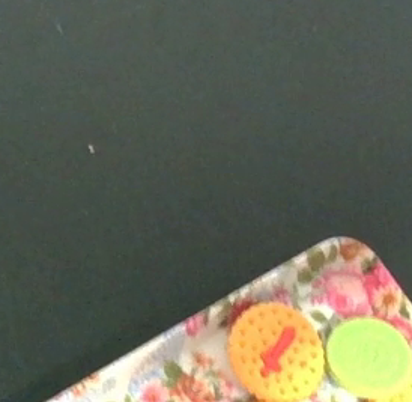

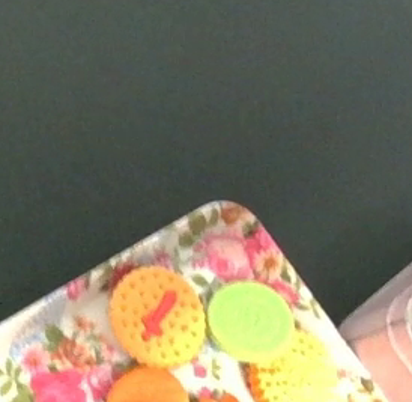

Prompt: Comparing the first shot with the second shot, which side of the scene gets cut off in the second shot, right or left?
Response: left

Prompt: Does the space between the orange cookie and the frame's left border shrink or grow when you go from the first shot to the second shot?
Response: shrink

